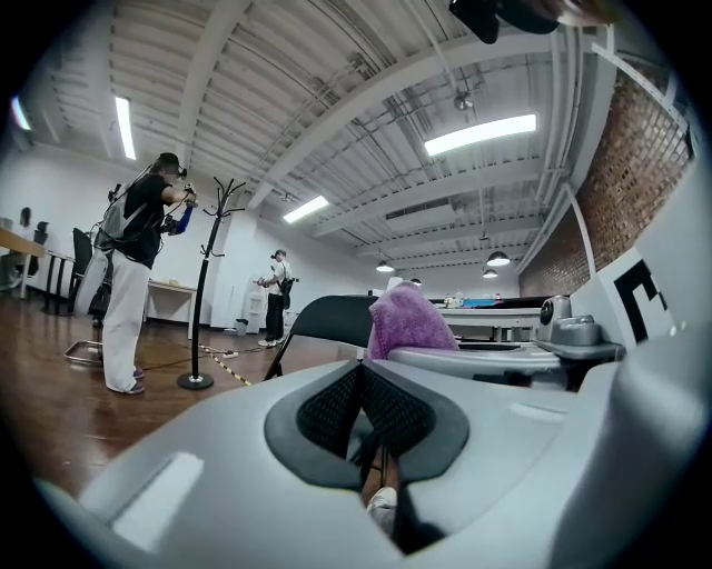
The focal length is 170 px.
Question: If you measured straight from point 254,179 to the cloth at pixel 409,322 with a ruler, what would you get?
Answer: 3.84 metres

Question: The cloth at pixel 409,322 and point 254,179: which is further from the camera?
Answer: Point 254,179

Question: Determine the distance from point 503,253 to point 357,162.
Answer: 3.59 metres

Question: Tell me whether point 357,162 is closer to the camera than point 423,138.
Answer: No

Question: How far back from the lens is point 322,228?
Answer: 4.36 metres

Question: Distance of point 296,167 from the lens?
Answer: 2.49 metres

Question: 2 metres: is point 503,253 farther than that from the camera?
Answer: Yes

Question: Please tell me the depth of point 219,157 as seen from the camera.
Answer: 2.00 metres

